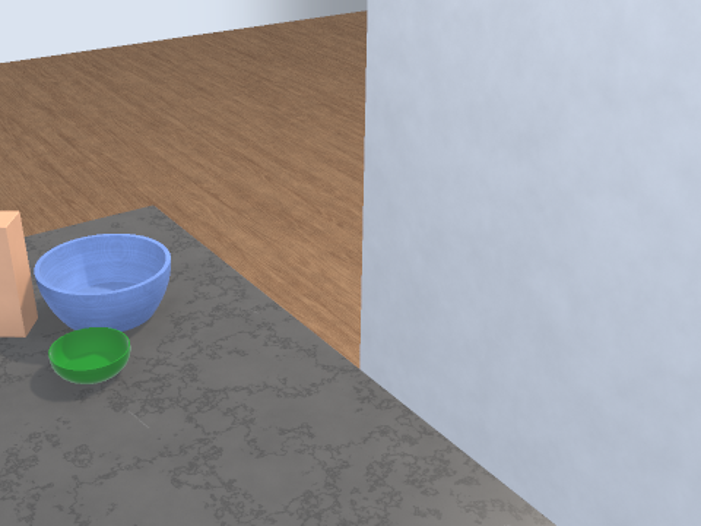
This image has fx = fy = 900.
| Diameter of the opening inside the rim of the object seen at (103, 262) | 0.126 m |
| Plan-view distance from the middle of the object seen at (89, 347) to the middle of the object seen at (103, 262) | 0.109 m |
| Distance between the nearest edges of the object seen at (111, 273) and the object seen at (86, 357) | 0.011 m |
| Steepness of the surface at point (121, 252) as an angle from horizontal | 77 deg |
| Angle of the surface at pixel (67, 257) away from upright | 10 deg |
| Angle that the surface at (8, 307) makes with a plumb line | 0 deg |
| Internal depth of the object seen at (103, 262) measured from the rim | 0.050 m |
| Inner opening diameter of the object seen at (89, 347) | 0.072 m |
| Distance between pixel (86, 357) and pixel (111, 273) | 0.145 m |
